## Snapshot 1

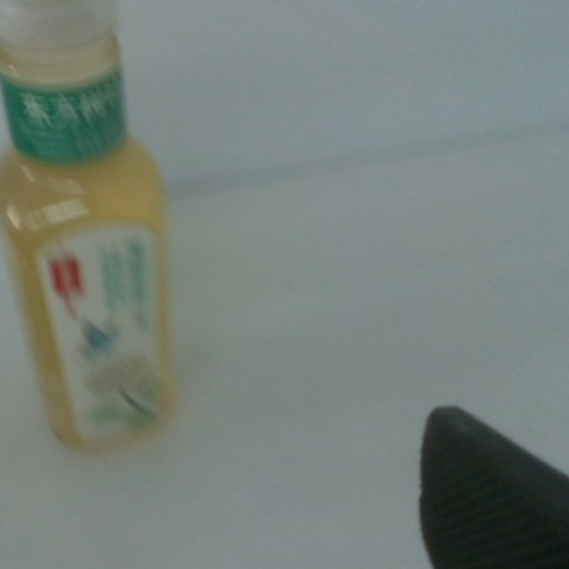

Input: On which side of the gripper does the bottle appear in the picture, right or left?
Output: Left
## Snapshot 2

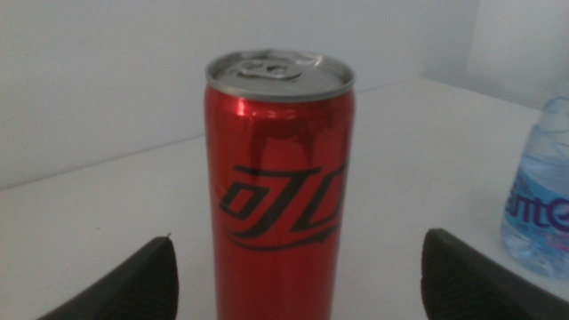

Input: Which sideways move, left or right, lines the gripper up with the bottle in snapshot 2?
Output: Right
